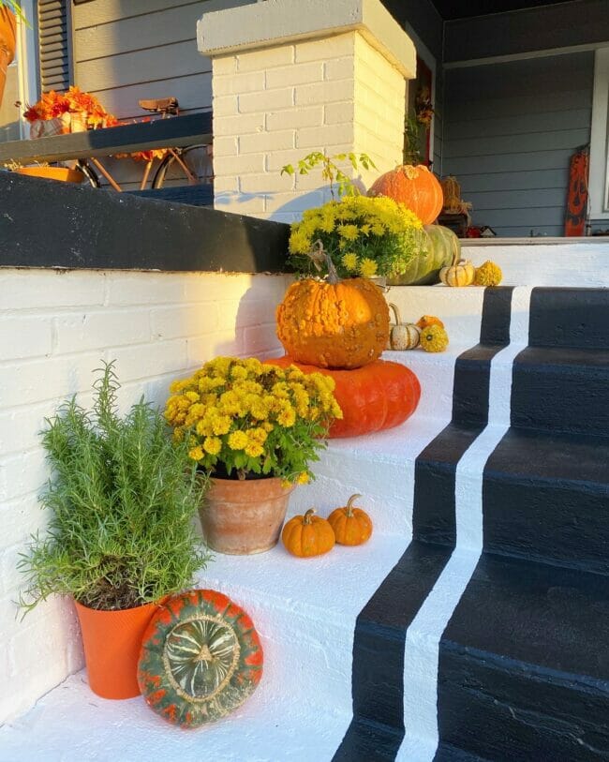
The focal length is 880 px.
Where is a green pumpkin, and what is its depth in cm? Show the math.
Position in the image: (199, 659)
Opposite edges: (174, 724), (222, 594)
Size in pixels = √((222 − 174)² + (724 − 594)²) = 139 px
Physical size ≈ 23.6 cm
Distance = focal length × physical size ÷ size in pixels = 880 × 23.6 ÷ 139 = 149.4 cm
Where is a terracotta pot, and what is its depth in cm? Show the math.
Position in the image: (113, 648)
Opposite edges: (110, 697), (116, 611)
Size in pixels = √((116 − 110)² + (697 − 611)²) = 86 px
Physical size ≈ 15.4 cm
Distance = focal length × physical size ÷ size in pixels = 880 × 15.4 ÷ 86 = 157.6 cm
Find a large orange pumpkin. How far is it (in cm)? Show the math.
Position in the image: (367, 395)
Opposite edges: (266, 362), (418, 403)
Size in pixels = √((418 − 266)² + (403 − 362)²) = 157 px
Physical size ≈ 35.3 cm
Distance = focal length × physical size ÷ size in pixels = 880 × 35.3 ÷ 157 = 197.9 cm
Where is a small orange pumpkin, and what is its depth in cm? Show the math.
Position in the image: (412, 190)
Opposite edges: (380, 176), (441, 203)
Size in pixels = √((441 − 380)² + (203 − 176)²) = 67 px
Physical size ≈ 20.2 cm
Distance = focal length × physical size ÷ size in pixels = 880 × 20.2 ÷ 67 = 265.3 cm
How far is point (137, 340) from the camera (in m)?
1.781
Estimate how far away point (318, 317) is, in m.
2.006
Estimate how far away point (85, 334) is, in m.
1.649
